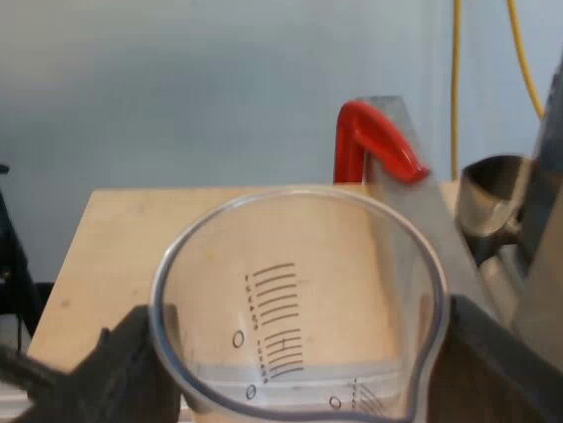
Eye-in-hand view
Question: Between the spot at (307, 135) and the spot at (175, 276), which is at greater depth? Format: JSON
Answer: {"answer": "spot at (307, 135)"}

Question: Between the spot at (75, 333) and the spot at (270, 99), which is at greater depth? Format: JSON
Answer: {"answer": "spot at (270, 99)"}

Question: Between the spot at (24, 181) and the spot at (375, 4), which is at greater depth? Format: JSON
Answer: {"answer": "spot at (24, 181)"}

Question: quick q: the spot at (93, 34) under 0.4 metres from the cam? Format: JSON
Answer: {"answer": false}

